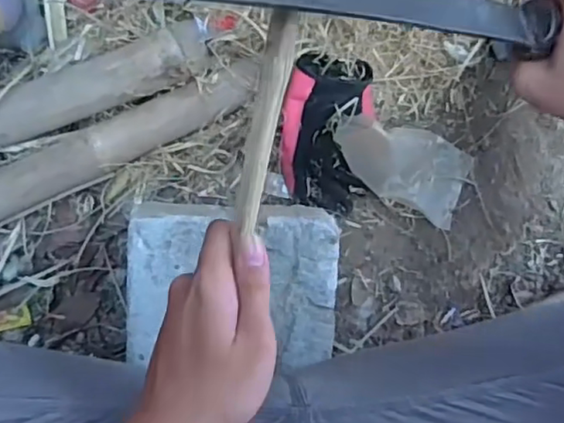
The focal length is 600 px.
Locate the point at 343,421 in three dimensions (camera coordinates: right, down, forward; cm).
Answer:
(4.3, 14.5, 40.9)

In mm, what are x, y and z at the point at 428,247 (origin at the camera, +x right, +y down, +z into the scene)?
(169, 42, 687)

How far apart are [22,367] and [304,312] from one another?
0.257 meters

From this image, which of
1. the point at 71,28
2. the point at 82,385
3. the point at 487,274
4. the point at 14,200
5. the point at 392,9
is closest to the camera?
the point at 392,9

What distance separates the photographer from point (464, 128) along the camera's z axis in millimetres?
687

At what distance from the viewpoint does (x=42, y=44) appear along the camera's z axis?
2.060 feet

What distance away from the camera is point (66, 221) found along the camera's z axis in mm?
623

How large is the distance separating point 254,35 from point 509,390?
0.402 meters

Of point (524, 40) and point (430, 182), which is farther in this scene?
point (430, 182)

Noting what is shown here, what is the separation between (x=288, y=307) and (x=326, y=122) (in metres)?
0.202

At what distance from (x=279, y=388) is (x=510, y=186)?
415 mm

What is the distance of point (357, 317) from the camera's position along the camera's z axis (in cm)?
67.7

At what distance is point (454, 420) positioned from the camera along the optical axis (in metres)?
0.406

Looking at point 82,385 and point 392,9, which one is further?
point 82,385

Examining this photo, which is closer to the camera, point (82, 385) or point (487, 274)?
point (82, 385)

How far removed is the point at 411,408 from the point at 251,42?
38.2 cm

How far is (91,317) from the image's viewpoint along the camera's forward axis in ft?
2.095

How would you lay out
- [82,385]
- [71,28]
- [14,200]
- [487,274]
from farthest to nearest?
[487,274] > [71,28] > [14,200] > [82,385]

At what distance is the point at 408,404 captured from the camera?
1.342 ft

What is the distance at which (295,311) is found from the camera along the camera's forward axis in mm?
561

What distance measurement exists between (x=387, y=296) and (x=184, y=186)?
26.2cm

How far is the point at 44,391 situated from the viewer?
37.9cm

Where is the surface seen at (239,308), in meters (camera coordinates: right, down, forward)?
(-0.024, 0.054, 0.333)
